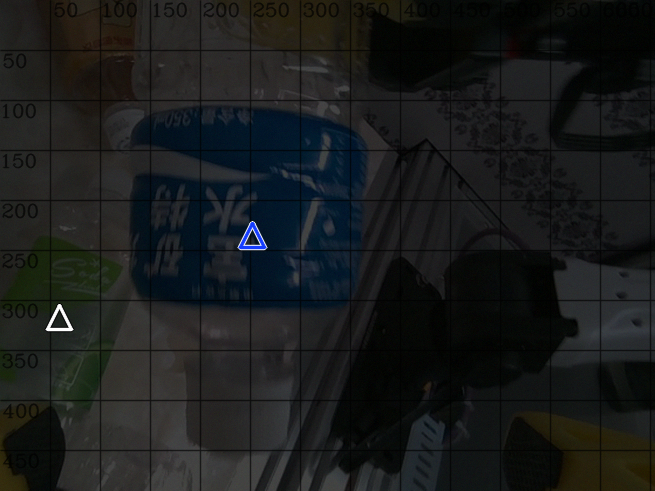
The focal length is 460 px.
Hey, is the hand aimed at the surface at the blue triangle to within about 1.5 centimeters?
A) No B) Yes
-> A) No
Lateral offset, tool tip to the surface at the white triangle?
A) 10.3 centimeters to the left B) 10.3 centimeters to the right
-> A) 10.3 centimeters to the left
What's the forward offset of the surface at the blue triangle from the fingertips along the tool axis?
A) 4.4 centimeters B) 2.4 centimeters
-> B) 2.4 centimeters
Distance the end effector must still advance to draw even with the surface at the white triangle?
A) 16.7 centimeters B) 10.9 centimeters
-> B) 10.9 centimeters
